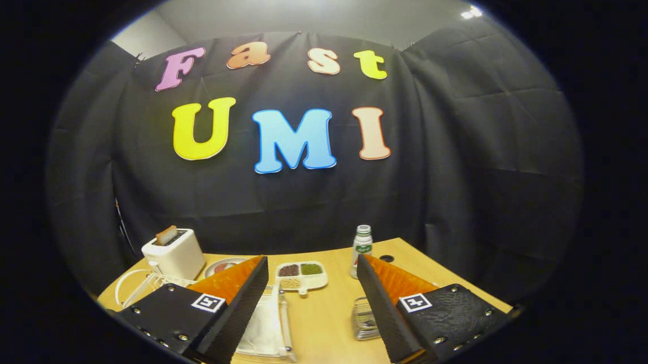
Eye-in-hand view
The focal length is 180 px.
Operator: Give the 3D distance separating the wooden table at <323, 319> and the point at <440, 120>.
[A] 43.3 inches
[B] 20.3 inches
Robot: A
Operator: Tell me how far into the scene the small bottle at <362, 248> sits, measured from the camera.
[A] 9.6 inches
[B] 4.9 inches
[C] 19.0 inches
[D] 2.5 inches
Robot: C
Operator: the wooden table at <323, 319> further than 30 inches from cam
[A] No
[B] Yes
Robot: A
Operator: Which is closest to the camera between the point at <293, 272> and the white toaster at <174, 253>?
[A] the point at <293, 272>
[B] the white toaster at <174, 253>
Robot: B
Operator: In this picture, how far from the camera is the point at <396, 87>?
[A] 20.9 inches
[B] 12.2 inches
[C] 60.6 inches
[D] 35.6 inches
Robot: D
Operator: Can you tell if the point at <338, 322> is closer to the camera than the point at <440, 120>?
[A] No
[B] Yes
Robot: B
